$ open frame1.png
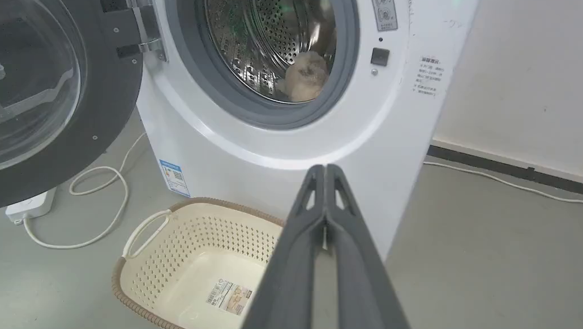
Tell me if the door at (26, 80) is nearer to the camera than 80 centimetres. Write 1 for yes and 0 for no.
1
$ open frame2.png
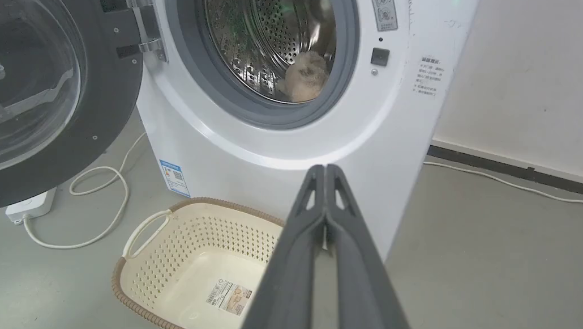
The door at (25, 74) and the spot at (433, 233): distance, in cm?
85.3
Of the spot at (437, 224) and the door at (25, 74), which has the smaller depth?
door at (25, 74)
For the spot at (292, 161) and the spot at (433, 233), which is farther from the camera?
spot at (433, 233)
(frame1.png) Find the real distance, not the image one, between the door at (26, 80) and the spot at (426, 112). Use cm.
52.9
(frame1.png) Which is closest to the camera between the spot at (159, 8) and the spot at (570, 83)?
spot at (159, 8)
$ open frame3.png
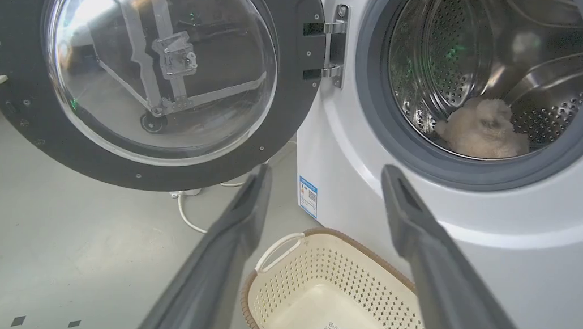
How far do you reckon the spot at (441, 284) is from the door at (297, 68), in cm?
44.0
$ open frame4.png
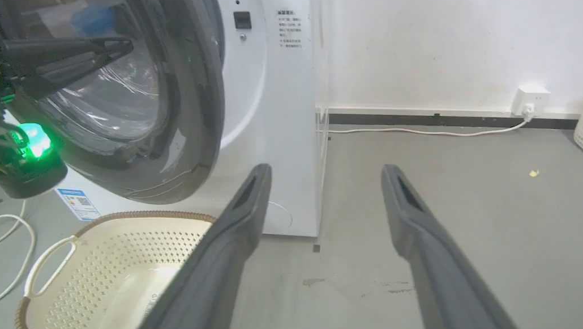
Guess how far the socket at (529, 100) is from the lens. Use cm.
83.9
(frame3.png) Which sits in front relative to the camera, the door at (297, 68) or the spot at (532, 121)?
door at (297, 68)
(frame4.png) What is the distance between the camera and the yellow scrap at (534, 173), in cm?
74.7
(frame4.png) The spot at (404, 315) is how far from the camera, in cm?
51.3
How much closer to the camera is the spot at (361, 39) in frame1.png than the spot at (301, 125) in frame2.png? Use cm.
12.9
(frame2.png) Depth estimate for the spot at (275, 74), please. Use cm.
83.2
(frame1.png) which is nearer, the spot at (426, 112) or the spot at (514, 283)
spot at (426, 112)
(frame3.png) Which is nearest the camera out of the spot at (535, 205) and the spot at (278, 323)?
spot at (535, 205)
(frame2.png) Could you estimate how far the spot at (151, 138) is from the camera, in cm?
69.2
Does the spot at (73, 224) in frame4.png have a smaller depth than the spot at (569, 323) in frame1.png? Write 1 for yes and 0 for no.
0
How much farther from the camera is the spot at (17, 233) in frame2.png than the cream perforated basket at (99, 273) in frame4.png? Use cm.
16.4
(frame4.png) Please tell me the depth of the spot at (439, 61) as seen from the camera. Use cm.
83.4
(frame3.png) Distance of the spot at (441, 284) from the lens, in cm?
6.3
